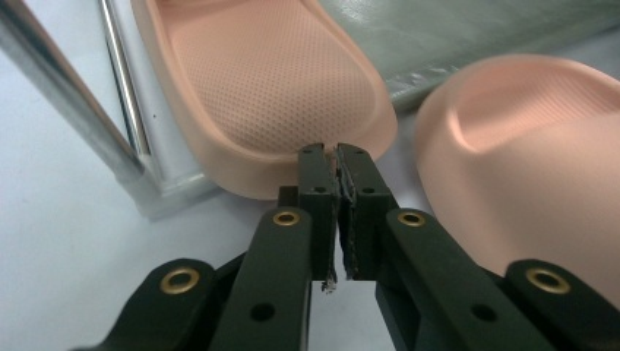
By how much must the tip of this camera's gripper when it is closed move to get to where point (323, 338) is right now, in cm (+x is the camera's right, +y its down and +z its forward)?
(-0.5, 5.7, 0.2)

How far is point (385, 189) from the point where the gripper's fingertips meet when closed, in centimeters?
3.0

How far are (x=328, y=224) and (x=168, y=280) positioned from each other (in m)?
0.041

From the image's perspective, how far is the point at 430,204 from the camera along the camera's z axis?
0.447ft

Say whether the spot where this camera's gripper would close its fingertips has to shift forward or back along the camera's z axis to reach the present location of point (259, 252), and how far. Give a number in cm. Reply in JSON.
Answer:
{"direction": "back", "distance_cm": 4.7}

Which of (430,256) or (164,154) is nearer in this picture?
(430,256)

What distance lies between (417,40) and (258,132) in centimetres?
14.4

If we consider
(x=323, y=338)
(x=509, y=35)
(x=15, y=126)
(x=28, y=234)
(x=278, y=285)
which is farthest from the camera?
(x=509, y=35)

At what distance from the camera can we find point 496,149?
4.15 inches

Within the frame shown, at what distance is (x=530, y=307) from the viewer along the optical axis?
0.182ft

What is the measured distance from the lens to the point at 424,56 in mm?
196

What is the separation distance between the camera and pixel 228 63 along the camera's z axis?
0.144 meters

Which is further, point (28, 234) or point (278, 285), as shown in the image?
point (28, 234)

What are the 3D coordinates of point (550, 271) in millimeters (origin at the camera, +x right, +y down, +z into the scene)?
(47, 19, 61)

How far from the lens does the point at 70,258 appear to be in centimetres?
12.9

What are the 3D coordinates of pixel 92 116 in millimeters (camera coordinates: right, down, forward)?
(-64, -18, 93)

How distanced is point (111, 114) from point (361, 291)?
158 millimetres

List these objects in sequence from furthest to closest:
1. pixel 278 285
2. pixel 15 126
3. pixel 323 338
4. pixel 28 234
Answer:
pixel 15 126 → pixel 28 234 → pixel 323 338 → pixel 278 285

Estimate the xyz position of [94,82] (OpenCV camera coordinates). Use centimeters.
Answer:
(-12.7, -5.5, 18.5)

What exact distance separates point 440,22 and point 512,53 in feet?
0.167

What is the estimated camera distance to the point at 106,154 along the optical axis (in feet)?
0.344

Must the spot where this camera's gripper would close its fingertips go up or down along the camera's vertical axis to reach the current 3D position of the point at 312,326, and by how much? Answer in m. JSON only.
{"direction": "down", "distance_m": 0.053}

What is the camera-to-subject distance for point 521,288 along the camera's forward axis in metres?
0.058

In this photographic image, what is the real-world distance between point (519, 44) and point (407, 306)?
0.657 ft

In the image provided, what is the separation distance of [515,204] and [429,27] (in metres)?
0.155

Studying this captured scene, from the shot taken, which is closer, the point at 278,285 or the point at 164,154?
the point at 278,285

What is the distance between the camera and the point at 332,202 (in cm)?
8.4
